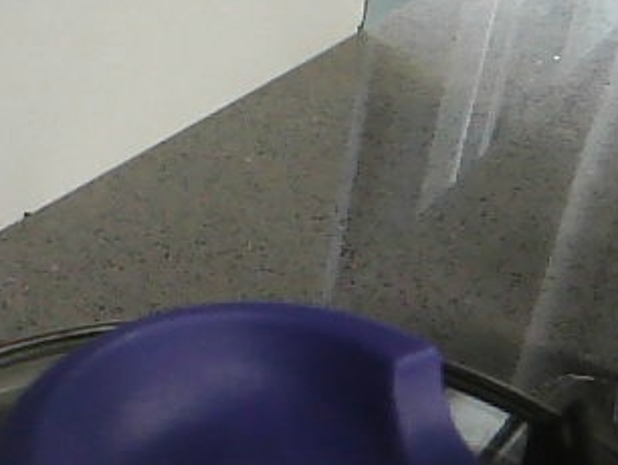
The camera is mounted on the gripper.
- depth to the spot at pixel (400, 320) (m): 0.46
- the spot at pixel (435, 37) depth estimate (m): 0.76
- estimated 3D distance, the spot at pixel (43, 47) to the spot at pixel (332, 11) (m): 0.30
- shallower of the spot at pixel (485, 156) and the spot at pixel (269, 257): spot at pixel (269, 257)
